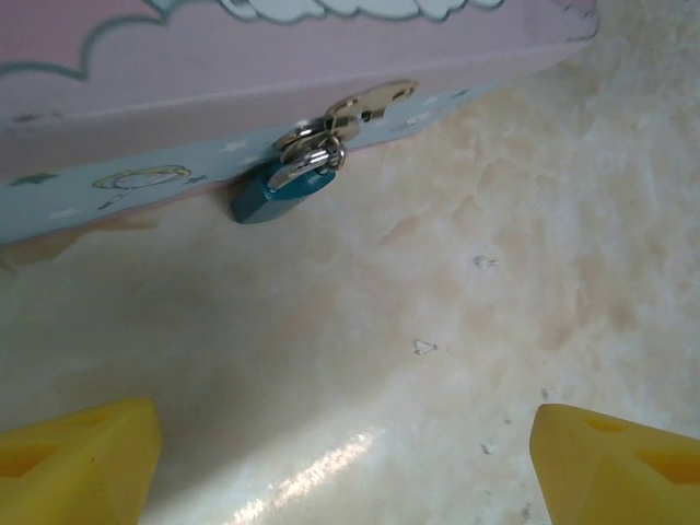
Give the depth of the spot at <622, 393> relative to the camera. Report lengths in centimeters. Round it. 24
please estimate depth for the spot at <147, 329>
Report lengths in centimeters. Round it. 12
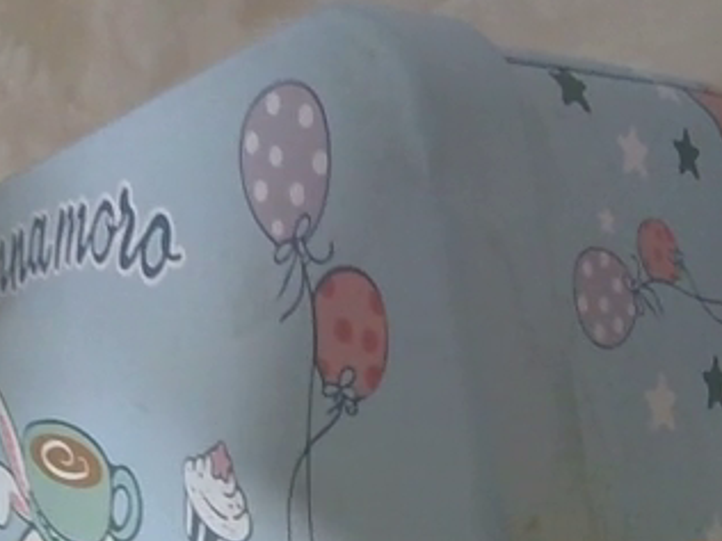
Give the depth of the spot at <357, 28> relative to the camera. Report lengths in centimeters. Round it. 8
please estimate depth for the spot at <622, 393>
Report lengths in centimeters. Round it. 10
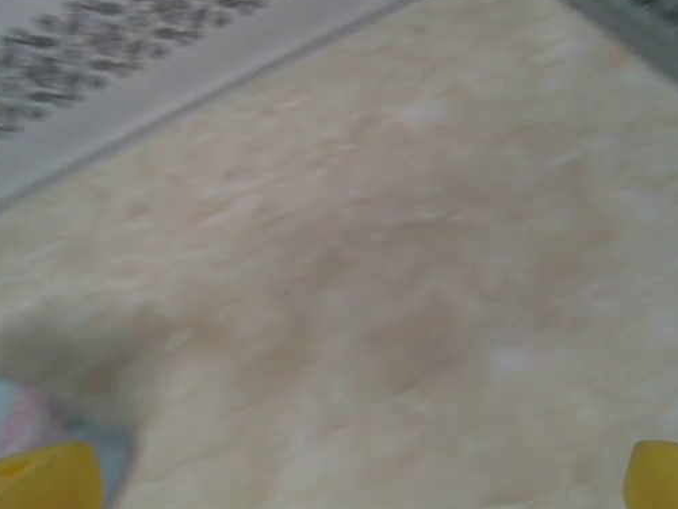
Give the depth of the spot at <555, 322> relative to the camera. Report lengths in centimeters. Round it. 27
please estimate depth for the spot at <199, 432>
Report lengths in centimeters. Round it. 30
